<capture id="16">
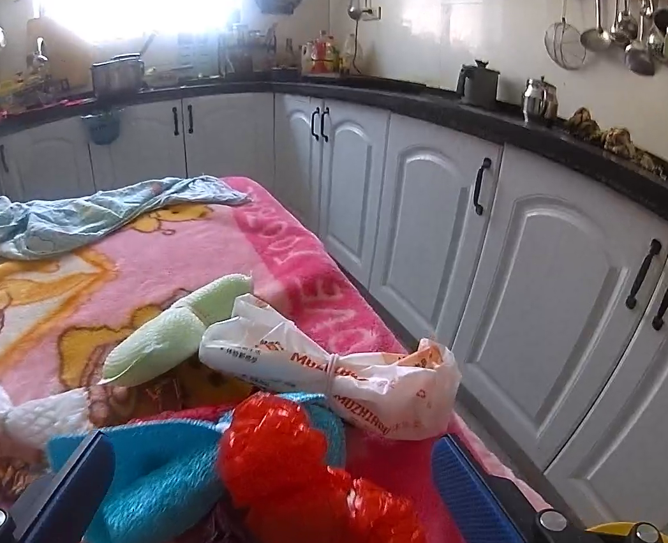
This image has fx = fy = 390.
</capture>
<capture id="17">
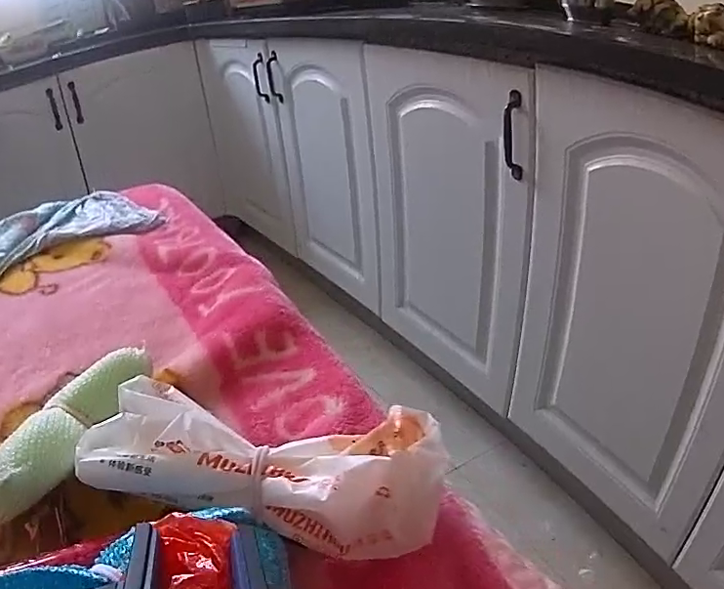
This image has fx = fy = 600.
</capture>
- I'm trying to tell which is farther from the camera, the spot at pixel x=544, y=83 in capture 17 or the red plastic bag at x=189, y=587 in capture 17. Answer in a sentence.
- The spot at pixel x=544, y=83 in capture 17, it's more distant.
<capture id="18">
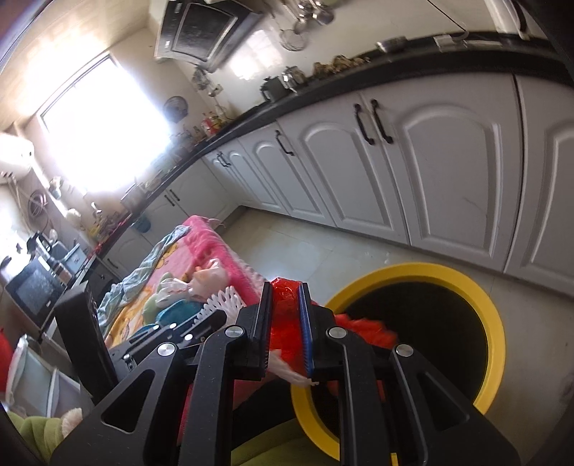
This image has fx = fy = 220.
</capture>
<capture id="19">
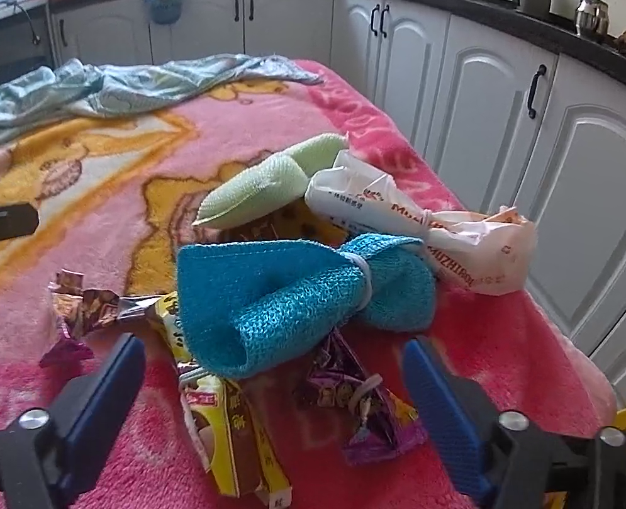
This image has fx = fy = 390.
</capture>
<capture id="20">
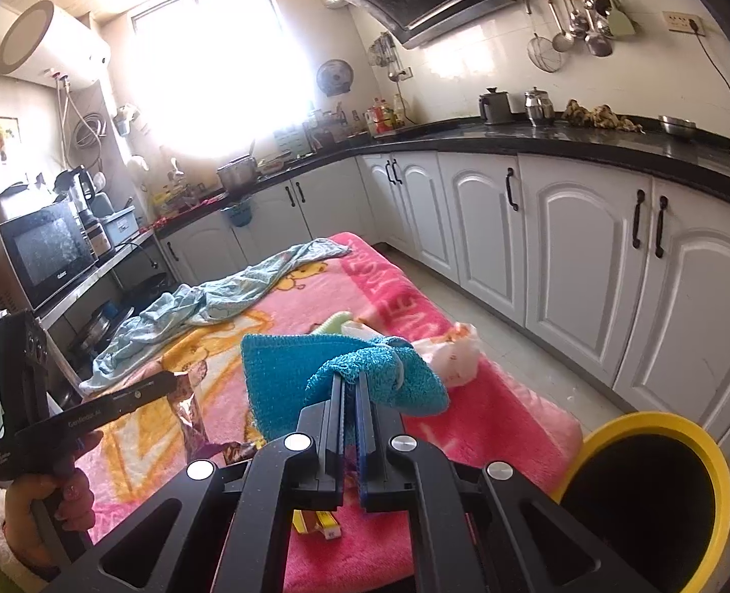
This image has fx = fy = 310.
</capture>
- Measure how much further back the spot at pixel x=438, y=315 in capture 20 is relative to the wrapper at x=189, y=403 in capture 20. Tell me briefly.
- 229 millimeters.
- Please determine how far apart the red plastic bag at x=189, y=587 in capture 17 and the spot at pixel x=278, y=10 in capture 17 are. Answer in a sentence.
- They're about 1438 millimeters apart.
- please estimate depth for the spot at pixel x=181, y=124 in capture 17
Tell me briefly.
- About 1724 millimeters.
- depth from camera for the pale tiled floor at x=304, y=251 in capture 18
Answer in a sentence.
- The depth is 1264 millimeters.
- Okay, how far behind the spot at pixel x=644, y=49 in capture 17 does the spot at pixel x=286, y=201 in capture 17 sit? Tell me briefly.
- Close to 985 millimeters.
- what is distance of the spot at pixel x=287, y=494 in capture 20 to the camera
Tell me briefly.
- Depth: 62 millimeters.
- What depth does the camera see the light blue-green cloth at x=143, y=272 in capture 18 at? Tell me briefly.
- 693 millimeters, roughly.
